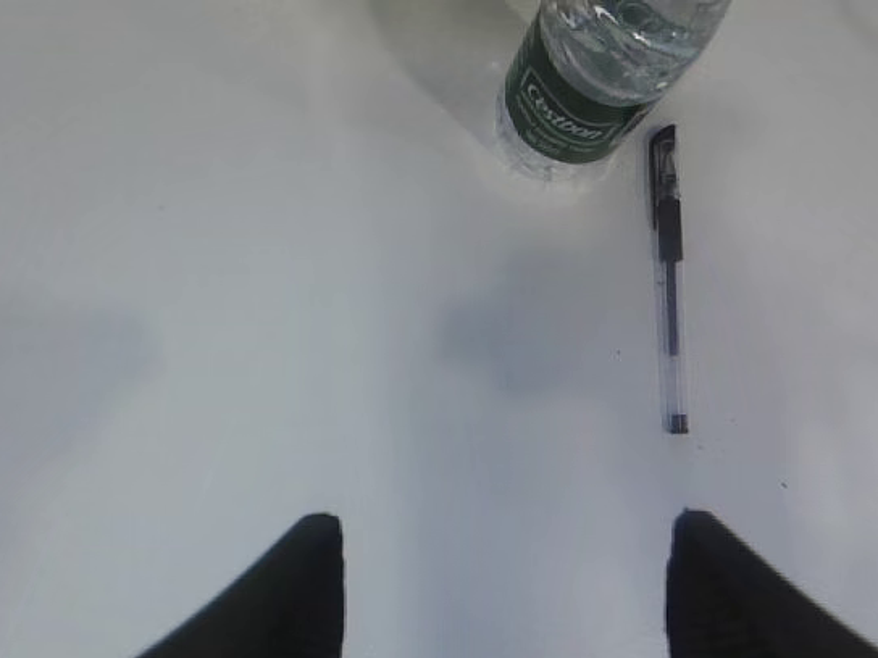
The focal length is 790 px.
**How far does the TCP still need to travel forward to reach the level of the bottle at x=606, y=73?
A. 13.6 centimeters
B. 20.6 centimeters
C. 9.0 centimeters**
B

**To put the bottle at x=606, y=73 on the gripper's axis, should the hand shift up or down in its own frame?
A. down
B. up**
B

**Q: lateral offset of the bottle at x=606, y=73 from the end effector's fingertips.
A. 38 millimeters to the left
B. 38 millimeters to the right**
B

